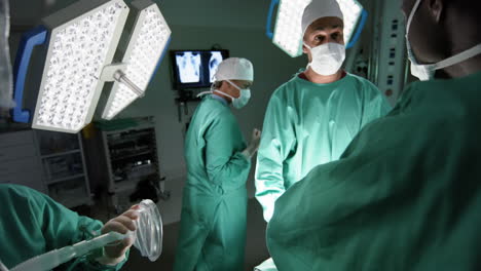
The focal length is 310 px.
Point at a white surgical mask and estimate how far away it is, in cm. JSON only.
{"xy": [327, 57], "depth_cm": 113.1}
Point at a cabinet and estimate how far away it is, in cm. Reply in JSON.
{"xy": [123, 158], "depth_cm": 277.6}
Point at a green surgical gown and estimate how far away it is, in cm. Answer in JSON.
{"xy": [310, 129], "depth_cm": 113.5}
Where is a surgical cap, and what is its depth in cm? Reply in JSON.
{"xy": [234, 70], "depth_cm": 166.0}
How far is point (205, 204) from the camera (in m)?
1.52
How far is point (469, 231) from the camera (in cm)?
47.6
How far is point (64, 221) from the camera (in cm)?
89.8
